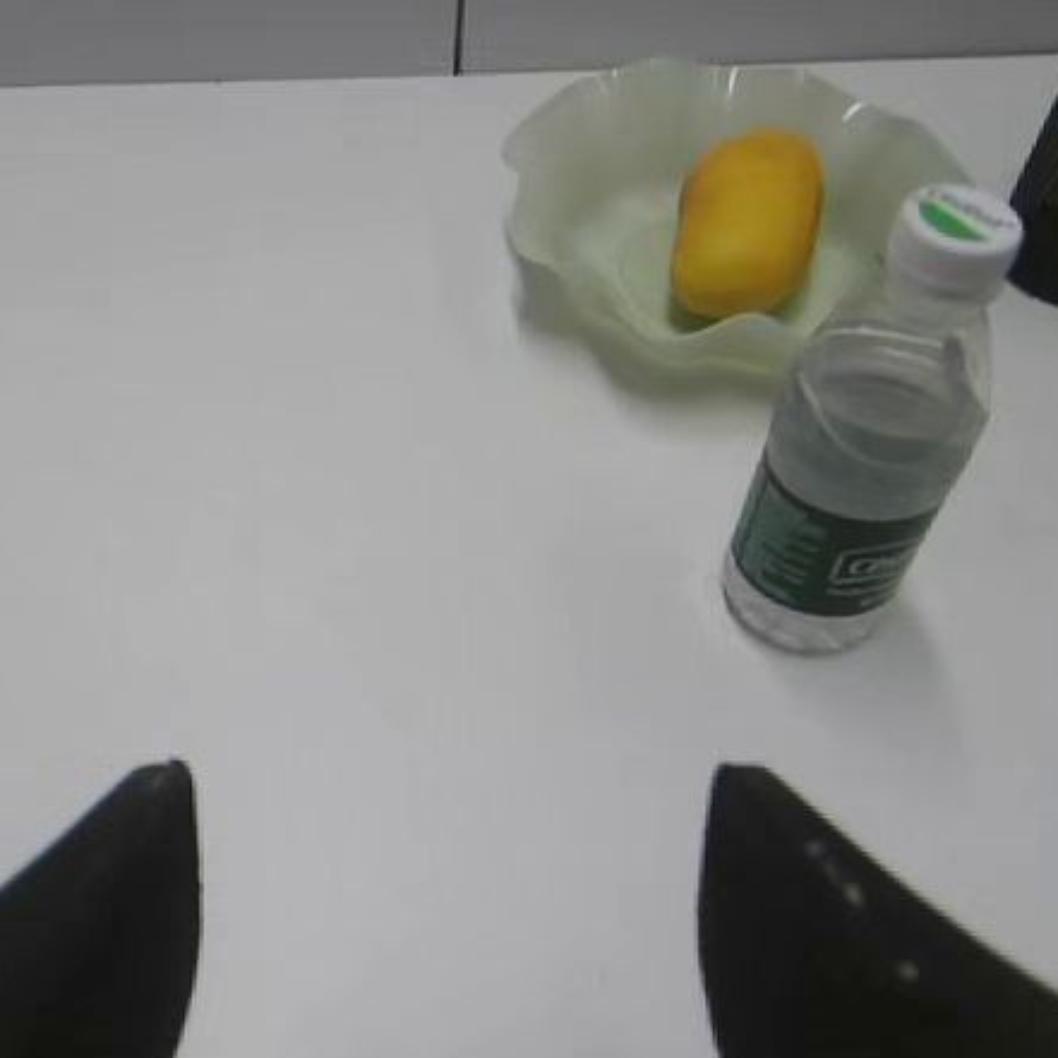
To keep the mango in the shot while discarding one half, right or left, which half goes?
Left
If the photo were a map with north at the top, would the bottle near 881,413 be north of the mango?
No
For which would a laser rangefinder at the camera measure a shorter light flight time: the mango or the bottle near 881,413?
The bottle
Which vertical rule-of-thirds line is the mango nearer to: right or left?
Right
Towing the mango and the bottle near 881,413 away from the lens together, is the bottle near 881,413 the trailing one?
Yes
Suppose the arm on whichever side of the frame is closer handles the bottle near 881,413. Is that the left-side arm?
No
